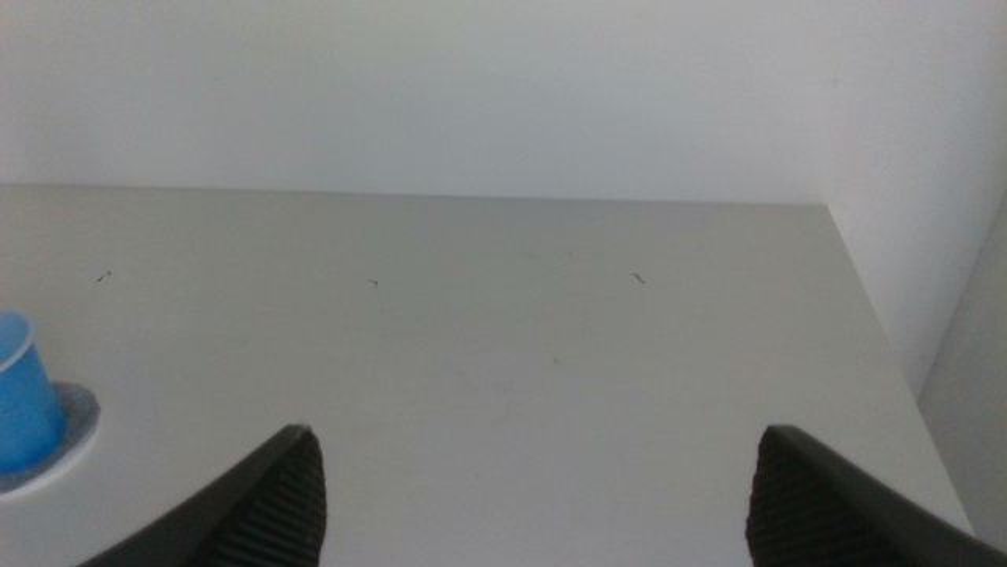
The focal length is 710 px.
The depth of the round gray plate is 46.2 cm.
